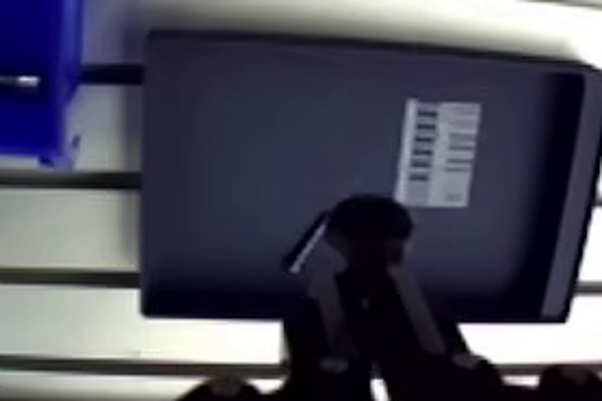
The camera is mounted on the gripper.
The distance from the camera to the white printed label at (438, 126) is fifteen inches.
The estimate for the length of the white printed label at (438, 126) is two inches.
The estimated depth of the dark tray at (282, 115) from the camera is fourteen inches.
